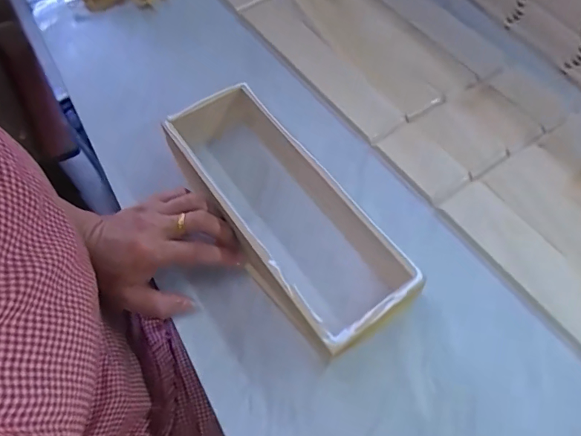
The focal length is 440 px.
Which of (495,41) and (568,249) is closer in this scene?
(568,249)

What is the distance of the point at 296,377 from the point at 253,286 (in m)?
0.088

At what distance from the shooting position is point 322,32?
1.878ft

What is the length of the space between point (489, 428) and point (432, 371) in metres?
0.060

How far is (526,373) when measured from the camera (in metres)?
0.373

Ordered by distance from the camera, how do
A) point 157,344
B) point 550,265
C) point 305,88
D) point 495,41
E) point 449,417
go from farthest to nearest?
point 495,41
point 305,88
point 157,344
point 550,265
point 449,417

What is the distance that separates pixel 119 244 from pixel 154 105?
0.205 meters

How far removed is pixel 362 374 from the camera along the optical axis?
37.8 centimetres

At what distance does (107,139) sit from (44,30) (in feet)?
0.796

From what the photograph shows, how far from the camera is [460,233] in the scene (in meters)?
0.436

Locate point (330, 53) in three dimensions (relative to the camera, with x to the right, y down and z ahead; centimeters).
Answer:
(5.3, -21.9, 58.4)

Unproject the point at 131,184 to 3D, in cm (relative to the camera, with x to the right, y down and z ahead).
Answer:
(-17.1, -3.5, 46.9)

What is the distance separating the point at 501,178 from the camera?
0.466 metres

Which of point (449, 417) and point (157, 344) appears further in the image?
point (157, 344)

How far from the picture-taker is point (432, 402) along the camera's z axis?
0.366 metres

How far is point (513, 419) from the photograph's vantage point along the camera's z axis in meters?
0.360

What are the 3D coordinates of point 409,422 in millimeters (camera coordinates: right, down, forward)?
(98, 168, 358)

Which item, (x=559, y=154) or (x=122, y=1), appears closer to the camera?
(x=559, y=154)

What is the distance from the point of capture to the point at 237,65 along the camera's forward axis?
0.547 m

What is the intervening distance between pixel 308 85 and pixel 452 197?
217 millimetres

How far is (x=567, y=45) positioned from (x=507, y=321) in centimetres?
36.3

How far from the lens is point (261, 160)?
47.9cm

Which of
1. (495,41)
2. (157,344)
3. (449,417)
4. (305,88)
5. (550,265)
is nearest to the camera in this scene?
(449,417)
